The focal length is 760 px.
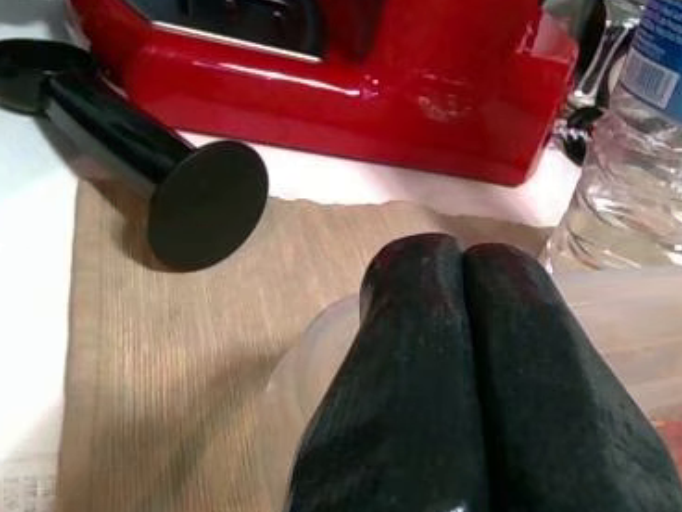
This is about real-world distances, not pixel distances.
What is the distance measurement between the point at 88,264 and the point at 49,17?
20.5 centimetres

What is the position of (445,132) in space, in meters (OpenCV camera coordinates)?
(0.052, -0.061, 0.368)

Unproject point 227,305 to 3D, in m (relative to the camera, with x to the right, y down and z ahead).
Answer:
(-0.036, 0.016, 0.250)

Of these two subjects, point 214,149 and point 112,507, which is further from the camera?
point 214,149

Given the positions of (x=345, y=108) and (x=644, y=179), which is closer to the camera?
(x=644, y=179)

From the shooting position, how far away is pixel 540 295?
81 mm

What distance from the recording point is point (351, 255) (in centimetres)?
29.3

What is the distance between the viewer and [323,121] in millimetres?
349

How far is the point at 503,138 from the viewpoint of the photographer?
378 millimetres

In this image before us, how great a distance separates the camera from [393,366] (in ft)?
0.223

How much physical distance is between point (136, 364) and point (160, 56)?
0.152 metres

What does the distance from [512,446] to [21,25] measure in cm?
38.6

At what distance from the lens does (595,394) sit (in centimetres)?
6.5

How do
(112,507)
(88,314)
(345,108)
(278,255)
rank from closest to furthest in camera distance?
1. (112,507)
2. (88,314)
3. (278,255)
4. (345,108)

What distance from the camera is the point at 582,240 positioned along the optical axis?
0.897ft

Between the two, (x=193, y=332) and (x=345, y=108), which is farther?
(x=345, y=108)

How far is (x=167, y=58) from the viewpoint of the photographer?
0.320 meters

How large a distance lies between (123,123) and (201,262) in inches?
2.39

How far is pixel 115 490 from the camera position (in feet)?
0.608

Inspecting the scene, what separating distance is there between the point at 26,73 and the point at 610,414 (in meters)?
0.296

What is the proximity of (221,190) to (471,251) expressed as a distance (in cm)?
16.6

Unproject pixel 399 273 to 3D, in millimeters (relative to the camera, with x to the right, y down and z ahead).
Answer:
(7, 2, 88)

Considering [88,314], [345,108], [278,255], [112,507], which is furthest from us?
[345,108]
